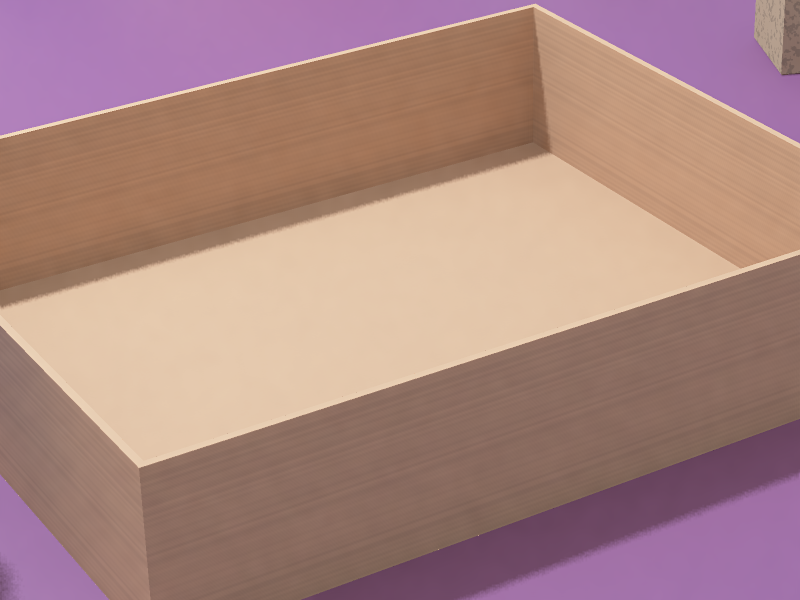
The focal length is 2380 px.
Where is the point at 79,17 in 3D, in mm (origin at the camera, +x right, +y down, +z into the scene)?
(-157, -139, 1168)

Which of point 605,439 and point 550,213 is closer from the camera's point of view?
point 605,439

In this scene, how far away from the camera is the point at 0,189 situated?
35.02 inches

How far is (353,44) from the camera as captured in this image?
1128 millimetres

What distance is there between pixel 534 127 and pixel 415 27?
0.154 metres

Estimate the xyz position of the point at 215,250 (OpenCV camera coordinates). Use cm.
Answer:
(-7.2, -1.9, 93.2)

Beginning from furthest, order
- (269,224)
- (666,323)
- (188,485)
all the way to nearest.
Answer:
(269,224) > (666,323) > (188,485)

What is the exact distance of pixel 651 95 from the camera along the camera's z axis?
93.0 cm

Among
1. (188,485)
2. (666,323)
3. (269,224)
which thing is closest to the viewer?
(188,485)

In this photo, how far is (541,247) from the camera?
92.8cm

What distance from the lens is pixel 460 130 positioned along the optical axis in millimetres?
993

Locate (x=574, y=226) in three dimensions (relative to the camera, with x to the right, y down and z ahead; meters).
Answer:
(0.069, -0.029, 0.944)

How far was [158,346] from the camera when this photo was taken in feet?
2.838

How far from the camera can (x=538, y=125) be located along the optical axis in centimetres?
100.9

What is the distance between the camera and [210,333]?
87.3 cm

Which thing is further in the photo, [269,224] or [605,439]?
[269,224]

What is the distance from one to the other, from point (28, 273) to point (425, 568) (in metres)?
0.245

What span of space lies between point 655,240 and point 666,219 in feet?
0.053

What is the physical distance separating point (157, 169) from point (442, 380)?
239 millimetres

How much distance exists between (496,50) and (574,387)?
26.8 cm

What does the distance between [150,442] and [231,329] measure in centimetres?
8.2

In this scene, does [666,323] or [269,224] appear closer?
[666,323]

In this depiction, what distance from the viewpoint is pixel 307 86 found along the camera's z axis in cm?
94.4
